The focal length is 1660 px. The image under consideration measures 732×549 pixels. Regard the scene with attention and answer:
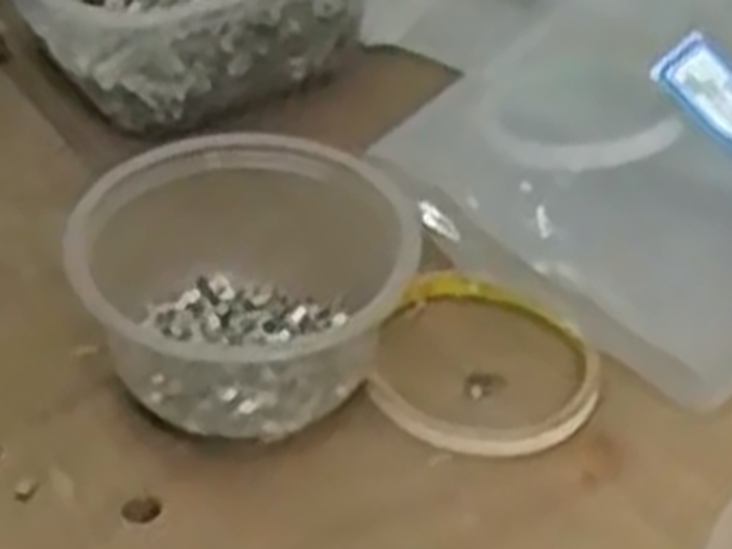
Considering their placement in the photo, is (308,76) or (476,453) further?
(308,76)

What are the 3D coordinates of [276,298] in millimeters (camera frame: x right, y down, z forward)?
(-32, 8, 595)

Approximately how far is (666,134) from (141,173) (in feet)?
0.713

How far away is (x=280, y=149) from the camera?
1.898 ft

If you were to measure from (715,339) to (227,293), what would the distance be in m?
0.173

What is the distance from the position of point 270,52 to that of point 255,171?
11.9cm

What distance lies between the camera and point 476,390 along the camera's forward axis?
584 mm

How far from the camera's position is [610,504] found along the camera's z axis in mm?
543

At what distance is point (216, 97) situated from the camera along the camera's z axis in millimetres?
680

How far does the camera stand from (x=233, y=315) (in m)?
0.589

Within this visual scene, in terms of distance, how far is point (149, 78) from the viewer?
66.7 cm

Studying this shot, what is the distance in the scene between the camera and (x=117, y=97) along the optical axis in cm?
67.1

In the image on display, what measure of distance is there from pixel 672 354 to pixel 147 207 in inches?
7.41

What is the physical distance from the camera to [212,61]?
67.2 cm

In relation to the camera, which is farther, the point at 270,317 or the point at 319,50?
the point at 319,50

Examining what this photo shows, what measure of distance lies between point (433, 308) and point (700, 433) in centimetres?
10.8

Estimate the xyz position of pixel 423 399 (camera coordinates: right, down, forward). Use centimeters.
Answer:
(1.9, 4.2, 57.3)

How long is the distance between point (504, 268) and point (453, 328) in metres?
0.032

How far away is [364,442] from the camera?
1.826 ft

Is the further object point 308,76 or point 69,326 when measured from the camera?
point 308,76

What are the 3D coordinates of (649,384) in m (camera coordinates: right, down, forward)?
(0.096, 0.037, 0.575)
